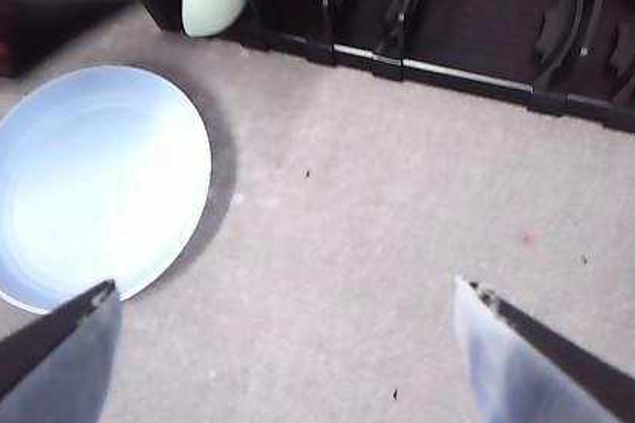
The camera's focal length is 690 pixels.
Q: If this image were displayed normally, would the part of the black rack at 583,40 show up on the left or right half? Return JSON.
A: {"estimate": "right"}
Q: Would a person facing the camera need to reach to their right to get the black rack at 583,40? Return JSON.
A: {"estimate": "no"}
